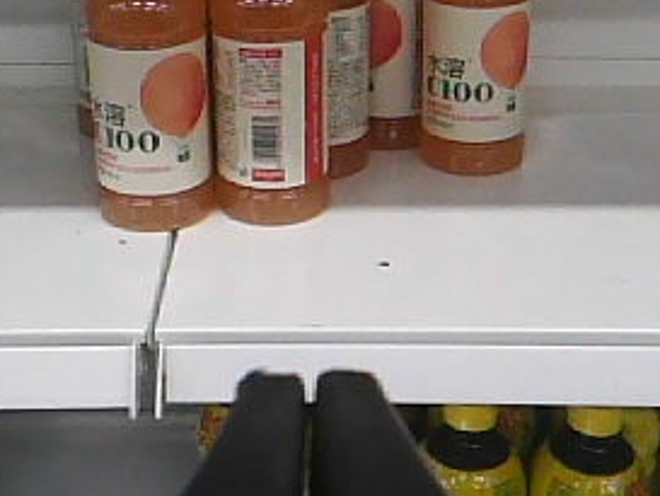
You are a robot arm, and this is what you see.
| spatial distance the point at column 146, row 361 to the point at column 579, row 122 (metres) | 0.37 |
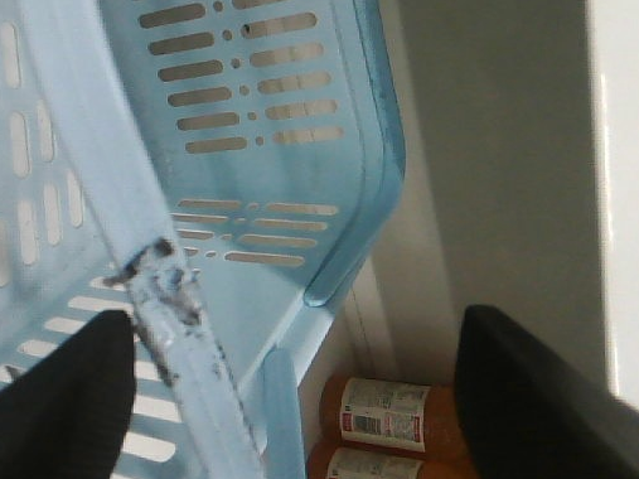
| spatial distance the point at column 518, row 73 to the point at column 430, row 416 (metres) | 0.31 |
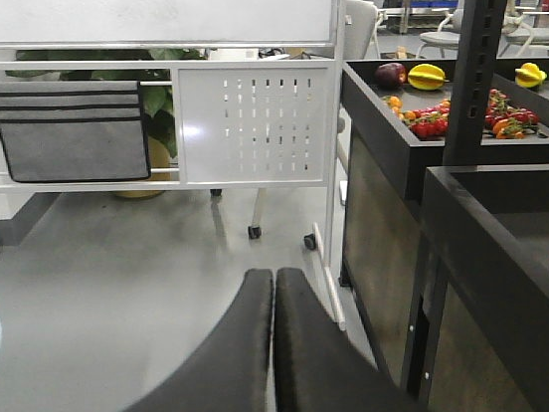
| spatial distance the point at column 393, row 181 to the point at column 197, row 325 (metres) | 0.90 |
